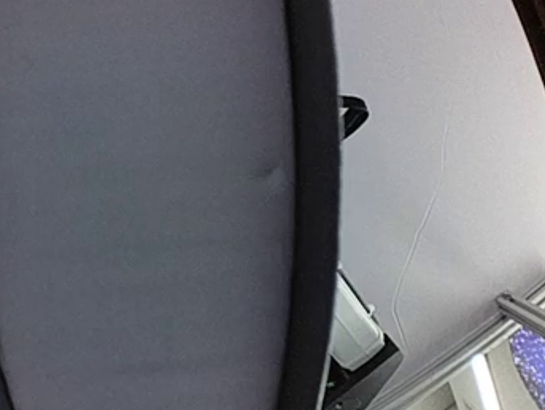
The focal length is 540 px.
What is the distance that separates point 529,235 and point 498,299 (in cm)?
11.7

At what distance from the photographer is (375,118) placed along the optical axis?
0.731 m

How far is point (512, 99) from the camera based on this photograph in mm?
792

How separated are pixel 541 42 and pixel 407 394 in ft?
6.536

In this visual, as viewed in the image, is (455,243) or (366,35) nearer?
(366,35)

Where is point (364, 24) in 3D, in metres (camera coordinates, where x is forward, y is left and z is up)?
(0.702, -0.130, 0.241)

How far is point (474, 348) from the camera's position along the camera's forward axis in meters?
0.840

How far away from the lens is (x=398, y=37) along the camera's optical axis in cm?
71.9

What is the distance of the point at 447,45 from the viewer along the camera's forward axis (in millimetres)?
743

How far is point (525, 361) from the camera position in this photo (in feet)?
11.270

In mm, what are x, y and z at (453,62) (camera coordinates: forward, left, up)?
(751, -270, 204)

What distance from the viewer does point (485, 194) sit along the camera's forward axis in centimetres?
80.7

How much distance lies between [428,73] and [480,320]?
407 mm

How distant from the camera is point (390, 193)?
0.758 meters

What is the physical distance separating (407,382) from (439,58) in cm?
49.7

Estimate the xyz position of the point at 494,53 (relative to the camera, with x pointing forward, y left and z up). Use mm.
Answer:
(769, -348, 228)

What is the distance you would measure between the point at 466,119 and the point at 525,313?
31.9cm

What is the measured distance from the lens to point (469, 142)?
782mm

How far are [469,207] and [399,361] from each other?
332 millimetres
